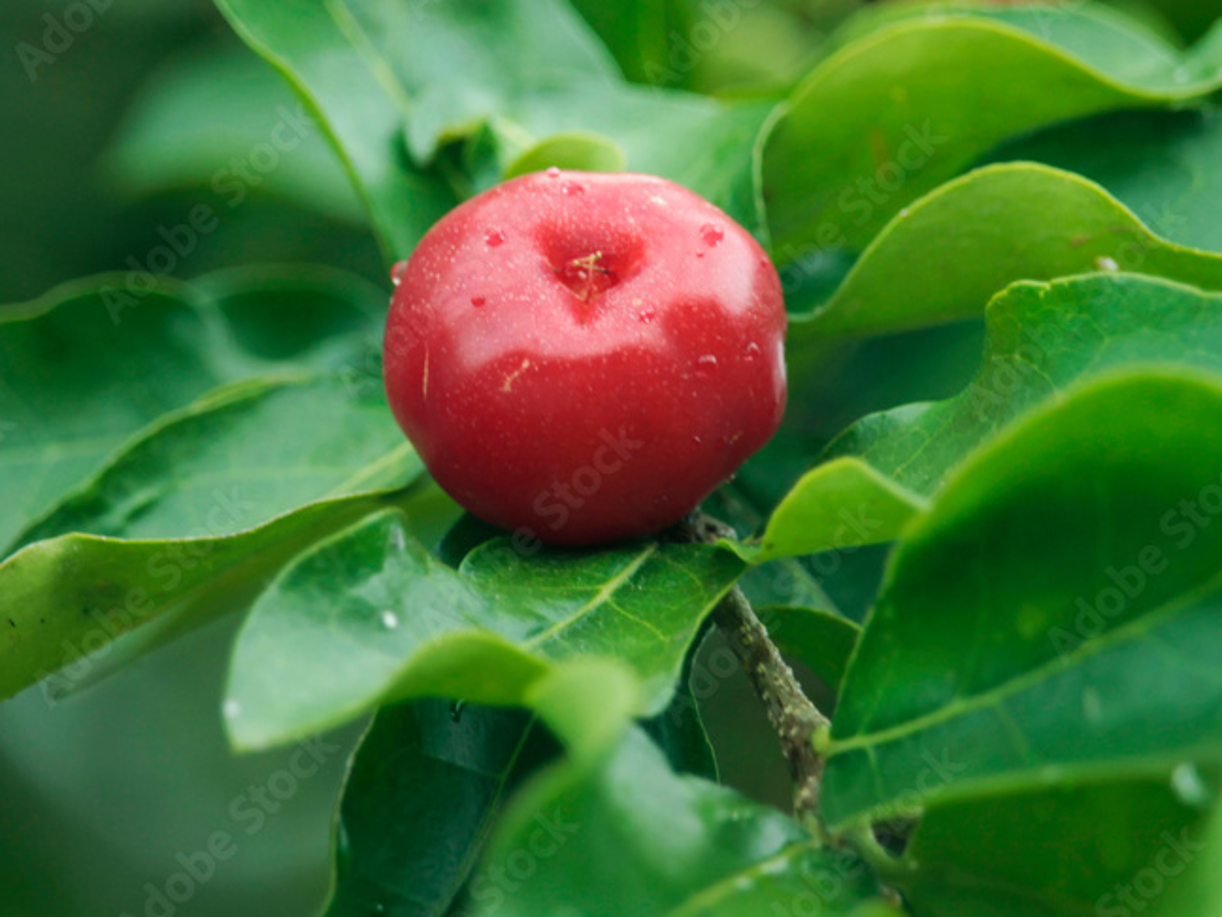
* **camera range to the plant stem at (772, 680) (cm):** 13.0
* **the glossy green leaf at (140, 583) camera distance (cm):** 13.2
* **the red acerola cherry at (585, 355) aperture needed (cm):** 2.2
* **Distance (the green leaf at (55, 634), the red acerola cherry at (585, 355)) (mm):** 33
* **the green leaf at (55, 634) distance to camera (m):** 0.133
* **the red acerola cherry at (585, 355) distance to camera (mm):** 130
